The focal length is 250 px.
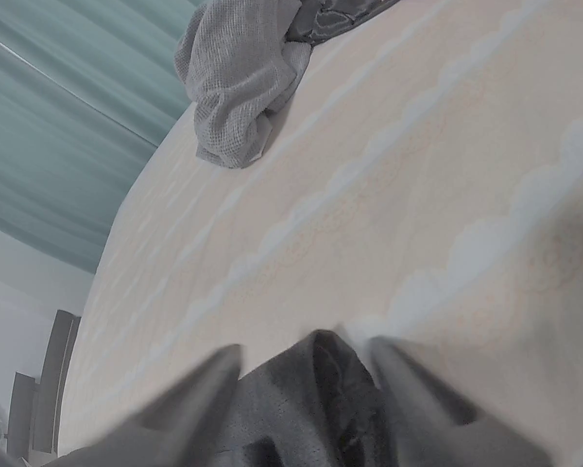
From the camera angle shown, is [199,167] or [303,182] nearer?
[303,182]

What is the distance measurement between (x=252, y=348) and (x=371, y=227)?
0.282ft

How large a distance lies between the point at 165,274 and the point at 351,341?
236 mm

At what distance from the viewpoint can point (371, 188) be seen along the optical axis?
0.381ft

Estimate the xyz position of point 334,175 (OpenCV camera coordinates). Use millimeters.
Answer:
(24, -32, 138)

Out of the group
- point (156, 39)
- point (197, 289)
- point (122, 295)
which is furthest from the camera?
point (156, 39)

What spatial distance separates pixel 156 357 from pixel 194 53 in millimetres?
286

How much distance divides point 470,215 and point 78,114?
6.053 feet

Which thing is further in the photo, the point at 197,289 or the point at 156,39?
the point at 156,39

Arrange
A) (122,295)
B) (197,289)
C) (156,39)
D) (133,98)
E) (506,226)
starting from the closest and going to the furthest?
(506,226) < (197,289) < (122,295) < (156,39) < (133,98)

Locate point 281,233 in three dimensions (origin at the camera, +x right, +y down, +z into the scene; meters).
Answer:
(-0.006, 0.000, 0.149)

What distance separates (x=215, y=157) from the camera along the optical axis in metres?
0.245

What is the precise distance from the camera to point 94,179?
1.471 m

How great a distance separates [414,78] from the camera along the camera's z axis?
124mm

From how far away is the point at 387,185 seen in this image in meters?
0.111

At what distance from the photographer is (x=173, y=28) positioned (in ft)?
3.199

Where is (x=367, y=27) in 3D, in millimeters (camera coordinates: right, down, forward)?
(73, -199, 194)

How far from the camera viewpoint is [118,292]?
0.413m

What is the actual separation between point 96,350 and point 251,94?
0.539m

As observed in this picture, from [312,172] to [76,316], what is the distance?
267.4 cm

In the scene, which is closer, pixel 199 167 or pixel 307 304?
pixel 307 304

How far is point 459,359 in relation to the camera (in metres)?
0.064

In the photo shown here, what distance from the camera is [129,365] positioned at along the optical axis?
0.245 meters
